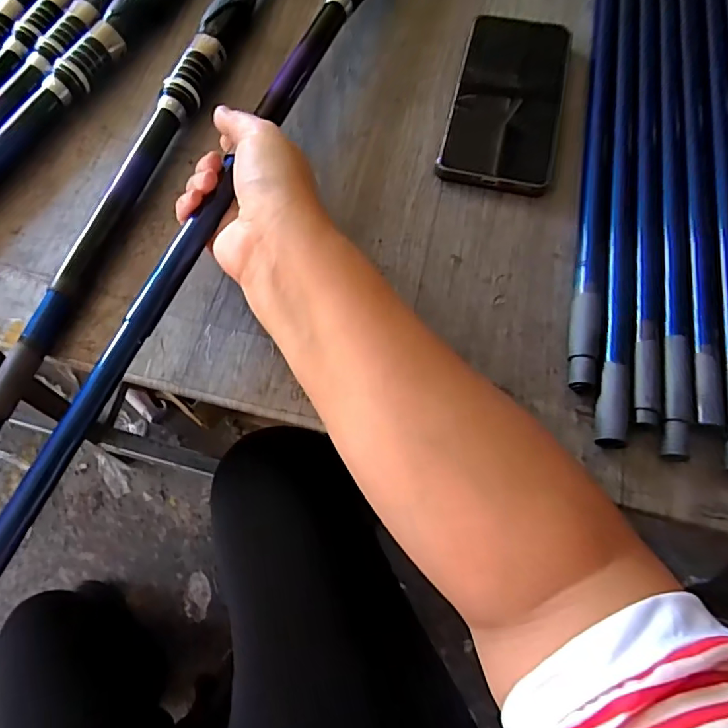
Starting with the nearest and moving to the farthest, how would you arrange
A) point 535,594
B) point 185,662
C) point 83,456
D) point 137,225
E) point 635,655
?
point 635,655
point 535,594
point 137,225
point 185,662
point 83,456

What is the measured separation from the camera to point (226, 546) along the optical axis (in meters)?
0.44

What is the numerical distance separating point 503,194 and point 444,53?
145mm

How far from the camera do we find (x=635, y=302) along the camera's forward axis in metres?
0.32

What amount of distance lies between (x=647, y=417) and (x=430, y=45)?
327mm

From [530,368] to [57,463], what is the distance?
0.847ft

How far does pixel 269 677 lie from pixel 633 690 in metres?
0.31

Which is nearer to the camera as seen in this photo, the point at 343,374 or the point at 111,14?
the point at 343,374

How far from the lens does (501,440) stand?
232 millimetres

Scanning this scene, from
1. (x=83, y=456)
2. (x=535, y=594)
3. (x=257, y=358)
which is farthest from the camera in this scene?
(x=83, y=456)

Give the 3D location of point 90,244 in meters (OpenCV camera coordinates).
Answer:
(-0.179, -0.078, 0.312)

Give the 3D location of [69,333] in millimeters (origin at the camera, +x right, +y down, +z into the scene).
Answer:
(-187, -19, 301)

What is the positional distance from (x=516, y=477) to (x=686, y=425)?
120 mm

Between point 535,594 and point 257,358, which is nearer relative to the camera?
point 535,594

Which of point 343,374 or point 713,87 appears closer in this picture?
point 343,374

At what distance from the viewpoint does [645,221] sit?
34.6cm

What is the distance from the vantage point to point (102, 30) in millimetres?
373

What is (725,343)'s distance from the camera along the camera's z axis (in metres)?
0.31

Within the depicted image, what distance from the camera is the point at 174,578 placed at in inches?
37.97

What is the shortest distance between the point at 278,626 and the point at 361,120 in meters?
0.41

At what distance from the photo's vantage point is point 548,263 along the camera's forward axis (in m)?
0.34

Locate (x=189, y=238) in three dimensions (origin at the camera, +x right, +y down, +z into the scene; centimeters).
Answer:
(-10.3, -7.3, 28.6)

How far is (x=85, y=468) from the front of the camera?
3.422 feet
